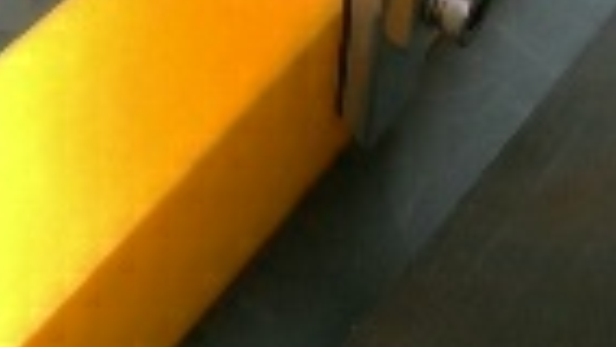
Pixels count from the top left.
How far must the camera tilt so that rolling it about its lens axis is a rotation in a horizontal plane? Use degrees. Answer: roughly 36 degrees
